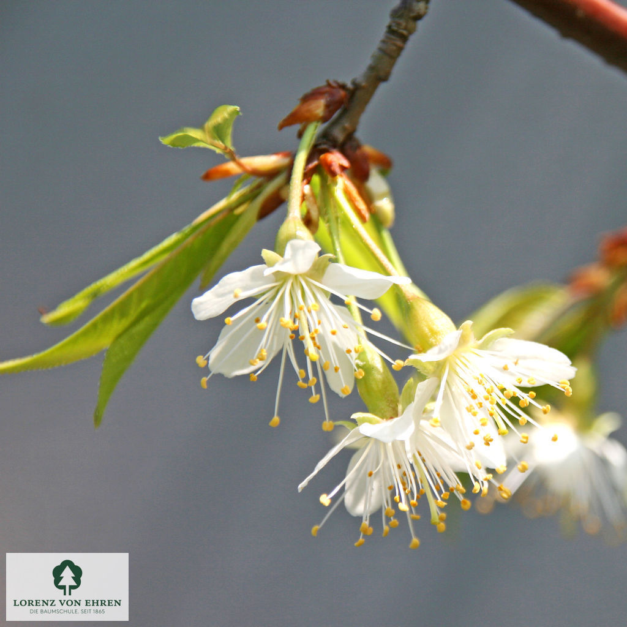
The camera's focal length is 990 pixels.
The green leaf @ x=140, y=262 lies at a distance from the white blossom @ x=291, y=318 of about 19 millimeters.
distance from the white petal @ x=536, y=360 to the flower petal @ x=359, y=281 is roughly 23 millimeters
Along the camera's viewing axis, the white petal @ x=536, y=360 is 111 millimeters out.
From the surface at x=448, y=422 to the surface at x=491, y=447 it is 6 millimeters.
